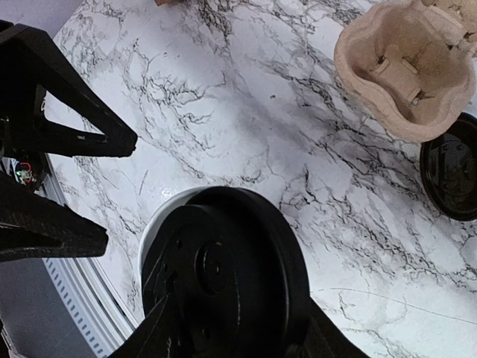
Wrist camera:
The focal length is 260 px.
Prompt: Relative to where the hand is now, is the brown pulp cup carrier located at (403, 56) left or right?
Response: right

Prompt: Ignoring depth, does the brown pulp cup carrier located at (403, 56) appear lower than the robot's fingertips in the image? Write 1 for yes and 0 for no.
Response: 0

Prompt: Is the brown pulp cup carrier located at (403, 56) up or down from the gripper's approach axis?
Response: up

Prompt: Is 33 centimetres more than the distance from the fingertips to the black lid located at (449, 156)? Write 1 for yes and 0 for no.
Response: 1

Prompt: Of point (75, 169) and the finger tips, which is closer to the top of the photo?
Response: point (75, 169)

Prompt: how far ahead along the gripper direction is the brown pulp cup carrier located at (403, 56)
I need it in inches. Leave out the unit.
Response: 5.7

